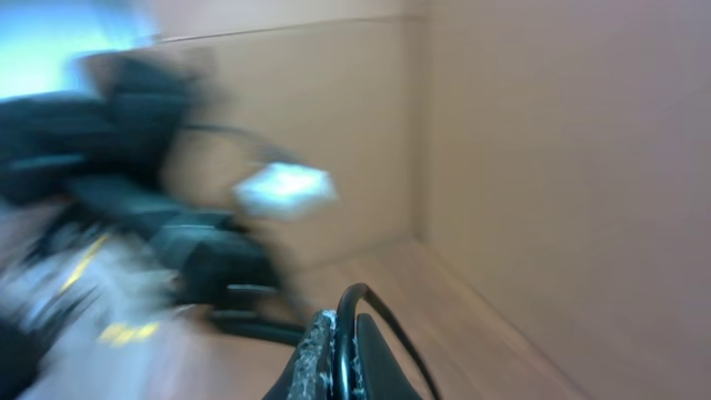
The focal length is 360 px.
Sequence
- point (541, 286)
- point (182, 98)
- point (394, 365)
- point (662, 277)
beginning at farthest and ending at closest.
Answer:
1. point (541, 286)
2. point (662, 277)
3. point (182, 98)
4. point (394, 365)

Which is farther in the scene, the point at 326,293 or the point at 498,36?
the point at 326,293

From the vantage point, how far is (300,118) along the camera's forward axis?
0.954 meters

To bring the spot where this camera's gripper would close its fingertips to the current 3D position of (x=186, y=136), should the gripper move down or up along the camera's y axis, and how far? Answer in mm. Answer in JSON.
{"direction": "up", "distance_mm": 74}

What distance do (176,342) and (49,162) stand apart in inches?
31.72

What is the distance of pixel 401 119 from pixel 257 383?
30.45 inches

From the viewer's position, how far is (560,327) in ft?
2.197

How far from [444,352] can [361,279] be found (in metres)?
0.333

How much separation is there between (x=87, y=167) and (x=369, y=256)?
957mm

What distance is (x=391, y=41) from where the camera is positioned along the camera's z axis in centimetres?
98.8

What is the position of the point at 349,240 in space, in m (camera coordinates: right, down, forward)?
(-0.009, 0.132, 1.128)

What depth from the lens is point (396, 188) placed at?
112.1 cm

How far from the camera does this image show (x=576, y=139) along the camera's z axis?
563mm

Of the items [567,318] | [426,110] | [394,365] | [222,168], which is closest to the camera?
[394,365]

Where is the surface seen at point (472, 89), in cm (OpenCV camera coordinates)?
(26.2, -23.7, 78.3)

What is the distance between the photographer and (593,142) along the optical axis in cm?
53.5

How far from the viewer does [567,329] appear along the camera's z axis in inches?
25.71

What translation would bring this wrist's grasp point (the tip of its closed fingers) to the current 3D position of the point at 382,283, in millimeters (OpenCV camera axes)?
(85, 205, 915)

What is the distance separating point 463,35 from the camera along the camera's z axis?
77.6cm

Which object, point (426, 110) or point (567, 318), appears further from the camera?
point (426, 110)

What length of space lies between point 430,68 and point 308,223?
0.543 m

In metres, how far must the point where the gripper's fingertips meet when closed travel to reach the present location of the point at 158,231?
0.180

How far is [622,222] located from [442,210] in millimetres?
507

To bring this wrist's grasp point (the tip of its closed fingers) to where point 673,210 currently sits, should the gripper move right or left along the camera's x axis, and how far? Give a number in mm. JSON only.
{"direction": "right", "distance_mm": 404}

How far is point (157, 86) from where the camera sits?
8.61 inches

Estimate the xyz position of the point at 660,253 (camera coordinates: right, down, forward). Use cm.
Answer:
(40.9, 7.4, 47.3)

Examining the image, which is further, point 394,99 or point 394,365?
point 394,99
